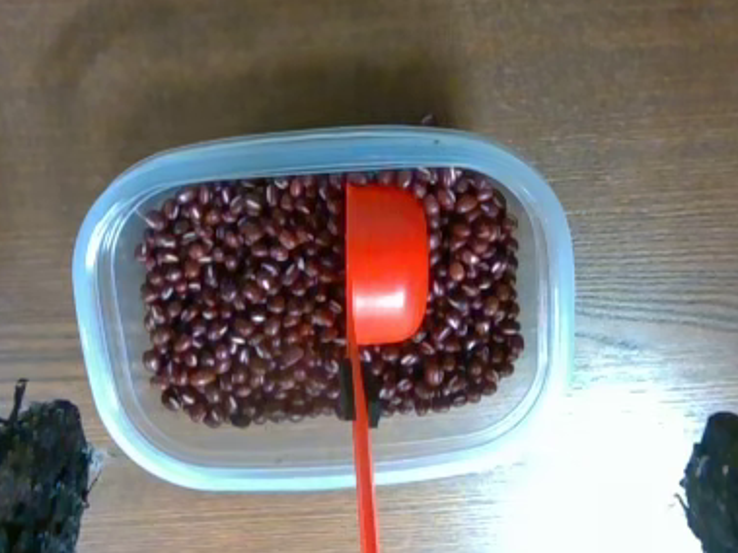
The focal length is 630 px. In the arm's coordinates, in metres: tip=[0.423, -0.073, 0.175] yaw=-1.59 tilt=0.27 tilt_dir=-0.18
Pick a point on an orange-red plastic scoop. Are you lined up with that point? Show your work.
Orange-red plastic scoop: at (388, 230)
Where the gripper would land: (383, 262)
Gap right in the picture ~ 0.001 m
Gap up in the picture ~ 0.009 m
Picture right, in the arm's axes = (cos(yaw), sin(yaw)) = (cos(-1.59), sin(-1.59)) = (-0.019, -1.000)
Picture up, in the arm's axes = (-sin(yaw), cos(yaw)) = (1.000, -0.019)
Move = gap right * picture right + gap up * picture up = 0.001 * (-0.019, -1.000) + 0.009 * (1.000, -0.019) = (0.009, -0.001) m
Goal = tip + move = (0.423, -0.073) + (0.009, -0.001) = (0.432, -0.074) m
Length of the move = sqrt(0.009**2 + (-0.001)**2) = 0.009 m
Lined up (within 0.02 m)? 0.009 < 0.02, so yes
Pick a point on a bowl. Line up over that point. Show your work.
Bowl: at (293, 454)
Where the gripper would land: (383, 262)
Gap right in the picture ~ -0.032 m
Gap up in the picture ~ -0.072 m
Picture right, in the arm's axes = (cos(yaw), sin(yaw)) = (cos(-1.59), sin(-1.59)) = (-0.019, -1.000)
Picture up, in the arm's axes = (-sin(yaw), cos(yaw)) = (1.000, -0.019)
Move = gap right * picture right + gap up * picture up = -0.032 * (-0.019, -1.000) + (-0.072) * (1.000, -0.019) = (-0.071, 0.033) m
Goal = tip + move = (0.423, -0.073) + (-0.071, 0.033) = (0.352, -0.040) m
Length of the move = sqrt((-0.071)**2 + 0.033**2) = 0.078 m
Already lined up (within 0.02 m)? 0.078 >= 0.02, so no
